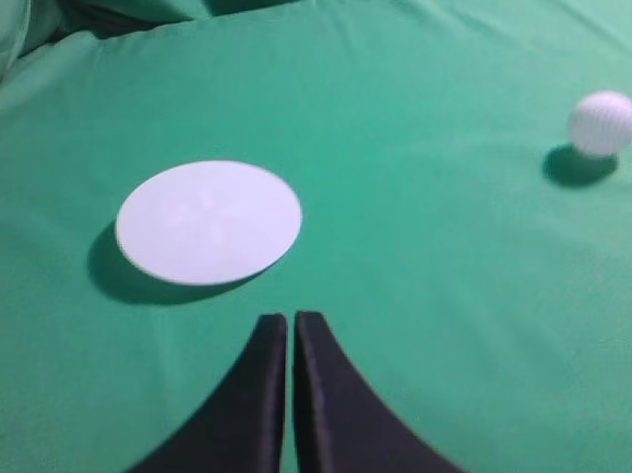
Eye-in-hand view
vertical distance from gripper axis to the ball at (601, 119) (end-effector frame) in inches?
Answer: Up by 0.3 in
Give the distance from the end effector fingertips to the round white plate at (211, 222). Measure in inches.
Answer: 9.1 in
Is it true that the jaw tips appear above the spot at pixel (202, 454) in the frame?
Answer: Yes
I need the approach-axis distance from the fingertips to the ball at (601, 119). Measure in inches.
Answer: 8.9 in
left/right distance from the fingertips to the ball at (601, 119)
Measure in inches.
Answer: Right by 7.5 in
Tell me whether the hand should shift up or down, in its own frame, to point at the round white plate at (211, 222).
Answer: Down
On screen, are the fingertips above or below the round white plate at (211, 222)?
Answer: Below
